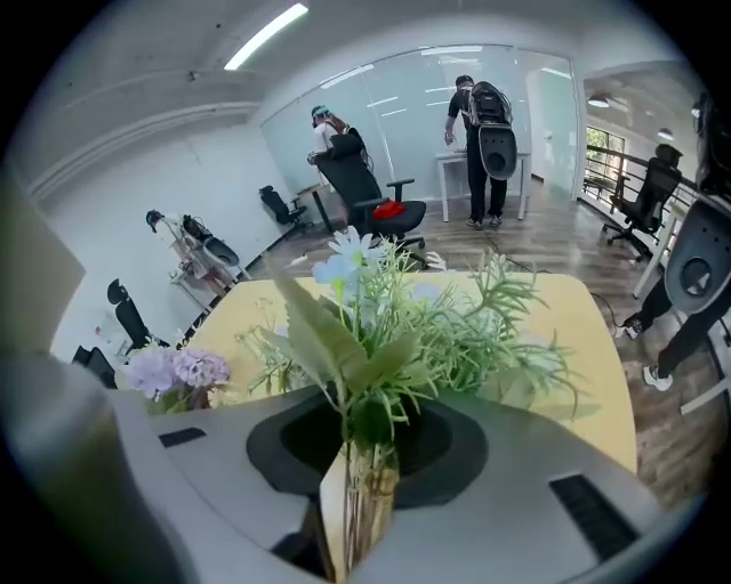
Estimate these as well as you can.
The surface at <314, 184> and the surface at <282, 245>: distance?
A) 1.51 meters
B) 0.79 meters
A
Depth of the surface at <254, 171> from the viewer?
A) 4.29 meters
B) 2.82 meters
B
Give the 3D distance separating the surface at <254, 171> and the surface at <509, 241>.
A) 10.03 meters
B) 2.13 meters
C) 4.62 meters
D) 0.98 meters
C
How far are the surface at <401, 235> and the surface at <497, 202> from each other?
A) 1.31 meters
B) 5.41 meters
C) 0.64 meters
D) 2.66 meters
A
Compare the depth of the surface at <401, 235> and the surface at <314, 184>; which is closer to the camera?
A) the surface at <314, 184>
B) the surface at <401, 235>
B
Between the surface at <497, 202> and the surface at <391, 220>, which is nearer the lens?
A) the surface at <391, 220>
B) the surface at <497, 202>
A
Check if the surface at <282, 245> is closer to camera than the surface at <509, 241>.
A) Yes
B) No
B
